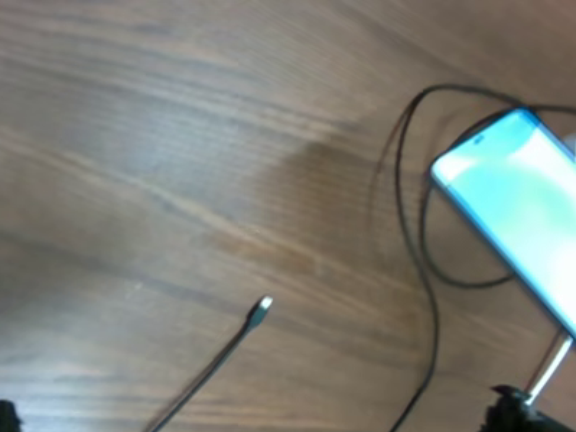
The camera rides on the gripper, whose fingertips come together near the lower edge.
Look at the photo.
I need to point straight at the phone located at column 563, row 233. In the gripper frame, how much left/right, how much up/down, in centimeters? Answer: right by 17.9 and down by 2.7
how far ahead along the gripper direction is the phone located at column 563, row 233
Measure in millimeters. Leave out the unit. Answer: 166
